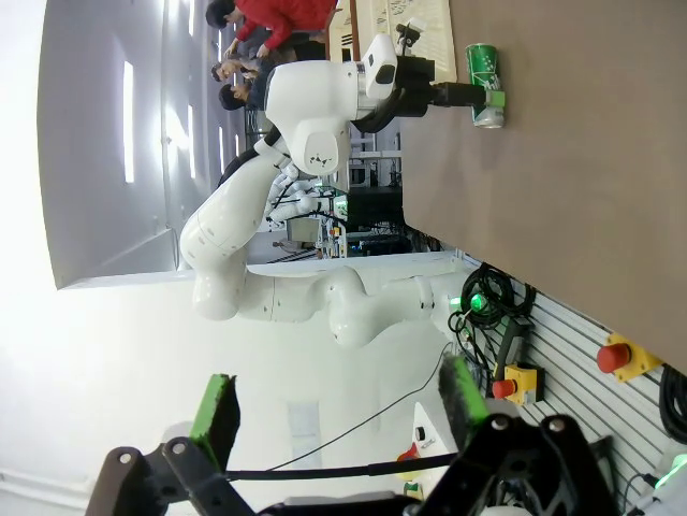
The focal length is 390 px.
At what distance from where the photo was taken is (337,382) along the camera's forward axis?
3.669 ft

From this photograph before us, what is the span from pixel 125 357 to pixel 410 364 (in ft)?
2.897

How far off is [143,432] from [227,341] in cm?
46.5

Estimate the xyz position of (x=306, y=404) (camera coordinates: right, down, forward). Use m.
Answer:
(-0.087, 0.410, 1.120)

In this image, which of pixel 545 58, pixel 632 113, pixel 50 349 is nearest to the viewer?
pixel 632 113

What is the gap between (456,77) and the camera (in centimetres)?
56.5

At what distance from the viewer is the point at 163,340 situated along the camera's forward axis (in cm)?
107.2

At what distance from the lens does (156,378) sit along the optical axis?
108.4 centimetres

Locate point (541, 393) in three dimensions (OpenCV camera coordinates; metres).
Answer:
(0.388, 0.237, 0.636)

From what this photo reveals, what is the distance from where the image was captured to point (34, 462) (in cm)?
109.7

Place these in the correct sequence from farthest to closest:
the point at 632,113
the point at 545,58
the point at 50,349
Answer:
the point at 50,349 > the point at 545,58 > the point at 632,113

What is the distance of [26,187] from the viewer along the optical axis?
1.361 metres

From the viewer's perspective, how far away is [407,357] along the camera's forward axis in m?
1.127

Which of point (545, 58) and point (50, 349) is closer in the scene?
point (545, 58)

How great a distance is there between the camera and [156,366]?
1080 mm

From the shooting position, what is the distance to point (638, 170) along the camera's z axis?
0.894 feet

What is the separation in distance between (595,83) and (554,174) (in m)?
0.132

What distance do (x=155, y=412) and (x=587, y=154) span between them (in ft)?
4.171

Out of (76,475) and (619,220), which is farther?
(76,475)

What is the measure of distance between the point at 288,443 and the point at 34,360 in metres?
0.951

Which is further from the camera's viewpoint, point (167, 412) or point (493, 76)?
point (167, 412)

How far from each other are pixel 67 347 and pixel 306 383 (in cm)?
81.4

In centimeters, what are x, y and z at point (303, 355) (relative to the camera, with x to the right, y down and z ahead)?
(-9.2, 25.1, 109.9)
